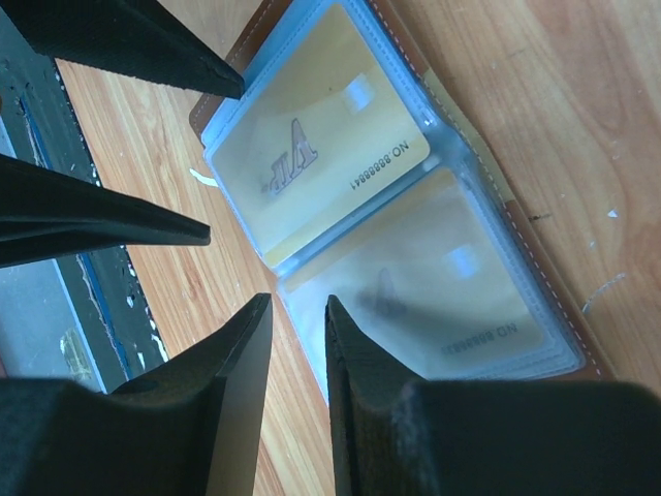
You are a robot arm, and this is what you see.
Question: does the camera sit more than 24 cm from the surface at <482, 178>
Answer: no

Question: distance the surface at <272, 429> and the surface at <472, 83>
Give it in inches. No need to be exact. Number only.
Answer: 7

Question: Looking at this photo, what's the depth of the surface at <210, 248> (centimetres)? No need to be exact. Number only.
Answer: 22

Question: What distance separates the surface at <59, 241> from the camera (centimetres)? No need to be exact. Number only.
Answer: 14

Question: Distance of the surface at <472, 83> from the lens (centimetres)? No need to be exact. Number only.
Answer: 13

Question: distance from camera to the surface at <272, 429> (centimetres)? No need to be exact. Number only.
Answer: 23

